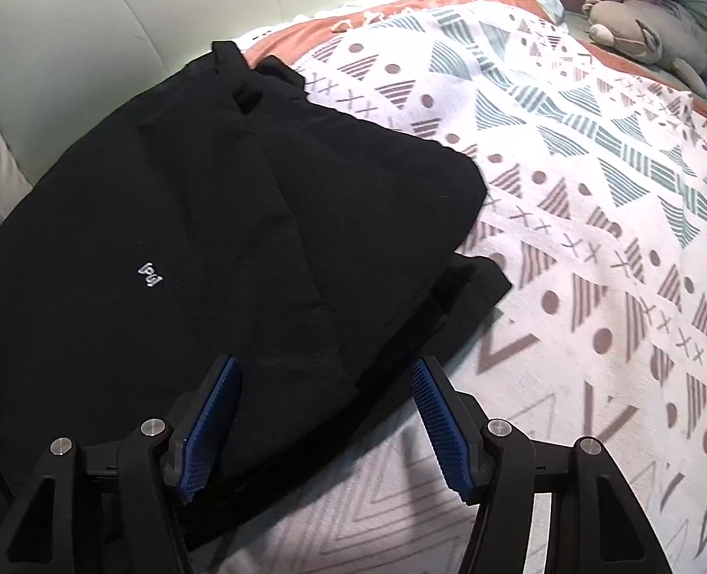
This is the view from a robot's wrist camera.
Please verify whether the lens is less than 0.71 metres from pixel (61, 146). Yes or no?
=> Yes
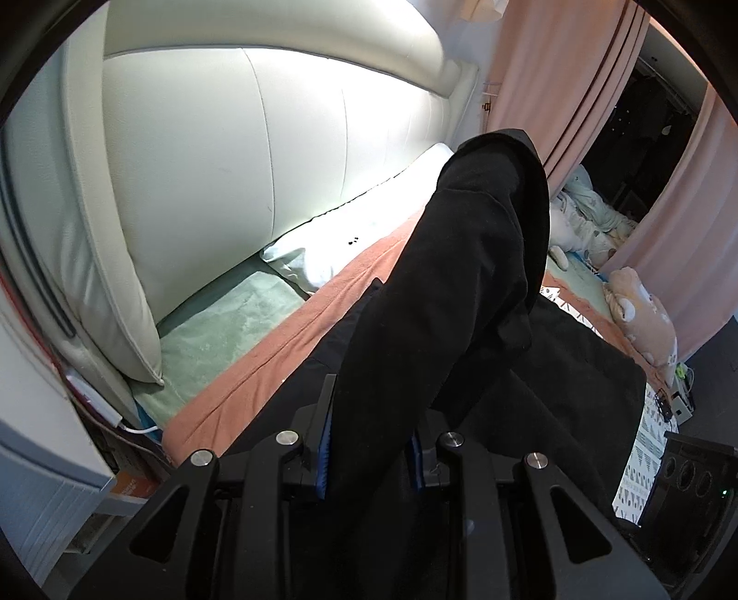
Please verify whether the lens is less than 0.2 metres from pixel (477, 226). Yes or no?
=> Yes
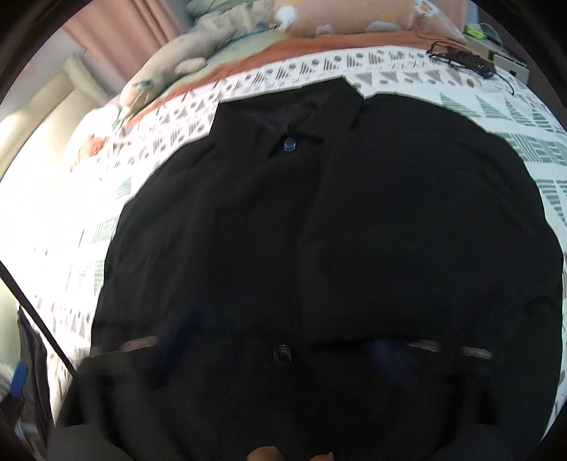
Please verify whether the lens is less than 0.2 metres from pixel (242, 157). Yes or no?
=> No
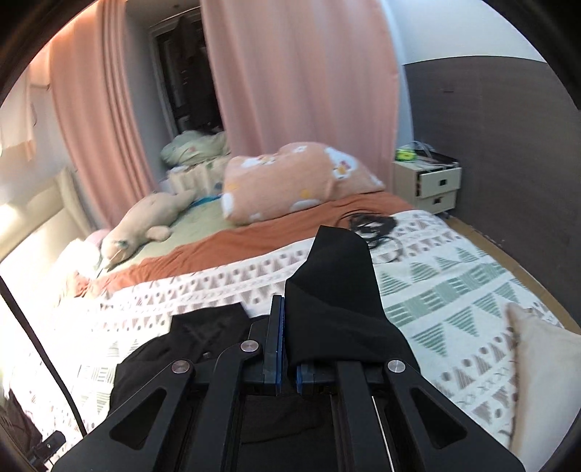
Please verify whether the lens is less than 0.6 metres from pixel (433, 337). Yes or no?
=> Yes
